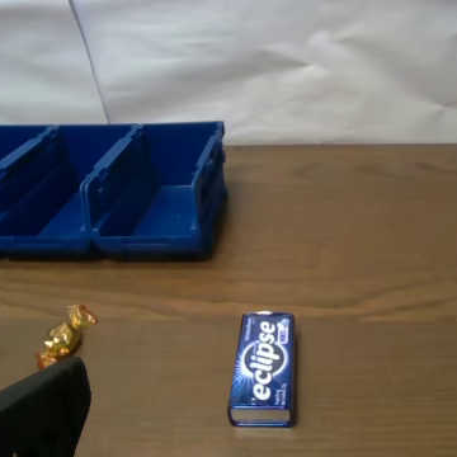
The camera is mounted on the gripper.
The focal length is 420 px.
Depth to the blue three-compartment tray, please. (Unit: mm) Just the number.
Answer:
357
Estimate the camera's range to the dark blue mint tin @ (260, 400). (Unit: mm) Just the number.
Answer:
249
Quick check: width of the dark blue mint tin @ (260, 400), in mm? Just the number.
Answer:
37
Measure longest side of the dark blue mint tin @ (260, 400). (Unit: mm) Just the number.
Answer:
78
